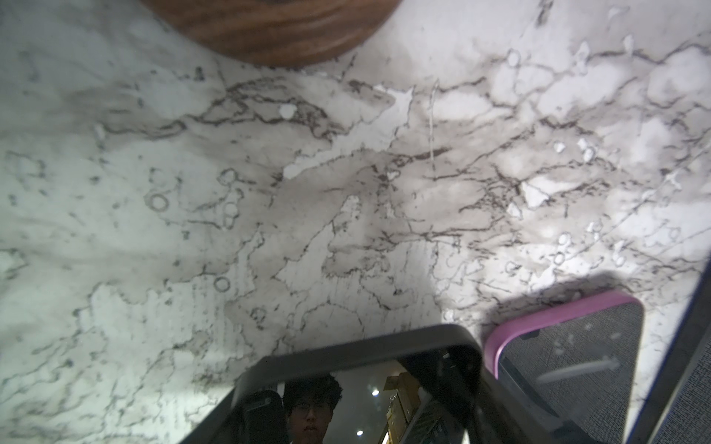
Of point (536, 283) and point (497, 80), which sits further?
point (536, 283)

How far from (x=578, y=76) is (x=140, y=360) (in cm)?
15.4

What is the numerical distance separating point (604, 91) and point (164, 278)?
141 millimetres

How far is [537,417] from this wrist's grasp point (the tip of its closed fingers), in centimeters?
7.9

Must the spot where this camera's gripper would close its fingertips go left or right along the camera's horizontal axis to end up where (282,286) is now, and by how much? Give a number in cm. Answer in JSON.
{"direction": "left", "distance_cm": 2.5}

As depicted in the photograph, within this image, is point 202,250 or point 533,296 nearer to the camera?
point 202,250

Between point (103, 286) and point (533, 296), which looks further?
point (533, 296)

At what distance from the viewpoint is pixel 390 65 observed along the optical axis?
65 millimetres

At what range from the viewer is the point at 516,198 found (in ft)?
0.267

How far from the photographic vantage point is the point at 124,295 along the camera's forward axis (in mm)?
71

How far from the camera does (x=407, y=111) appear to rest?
6.9 centimetres

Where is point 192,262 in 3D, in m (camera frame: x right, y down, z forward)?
(-0.049, 0.010, 0.071)

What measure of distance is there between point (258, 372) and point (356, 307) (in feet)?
0.121

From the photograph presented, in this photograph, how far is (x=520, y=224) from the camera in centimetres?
8.4

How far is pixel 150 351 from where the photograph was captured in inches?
3.00

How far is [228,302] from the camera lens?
0.248ft

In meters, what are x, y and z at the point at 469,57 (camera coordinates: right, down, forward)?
(0.029, -0.043, 0.068)

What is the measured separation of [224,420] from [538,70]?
12.5cm

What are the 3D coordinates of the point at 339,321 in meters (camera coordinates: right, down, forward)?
(-0.008, 0.030, 0.082)

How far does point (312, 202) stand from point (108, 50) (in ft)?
0.179

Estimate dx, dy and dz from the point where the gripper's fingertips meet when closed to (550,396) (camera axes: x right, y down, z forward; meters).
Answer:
(0.078, 0.016, 0.008)

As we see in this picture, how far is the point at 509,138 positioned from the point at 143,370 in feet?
0.431

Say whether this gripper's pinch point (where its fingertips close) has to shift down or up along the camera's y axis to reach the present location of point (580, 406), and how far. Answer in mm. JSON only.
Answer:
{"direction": "down", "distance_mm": 24}

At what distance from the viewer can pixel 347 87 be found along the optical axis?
0.065 m

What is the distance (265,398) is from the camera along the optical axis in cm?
7.8
